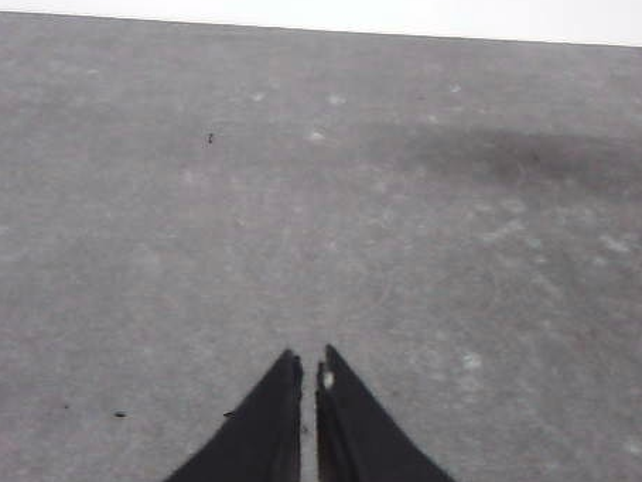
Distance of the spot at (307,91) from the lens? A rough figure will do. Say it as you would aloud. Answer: Five hundred forty-seven millimetres.
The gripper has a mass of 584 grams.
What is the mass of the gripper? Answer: 584 grams
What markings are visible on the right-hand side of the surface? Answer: Pale, irregular blotches are scattered across the right-hand side.
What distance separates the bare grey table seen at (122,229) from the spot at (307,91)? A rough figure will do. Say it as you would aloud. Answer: Two hundred forty-seven millimetres.
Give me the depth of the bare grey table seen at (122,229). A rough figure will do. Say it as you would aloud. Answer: Three hundred fifty-eight millimetres.
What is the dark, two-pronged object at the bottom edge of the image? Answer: The jaws of a gripper
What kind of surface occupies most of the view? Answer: A flat grey surface
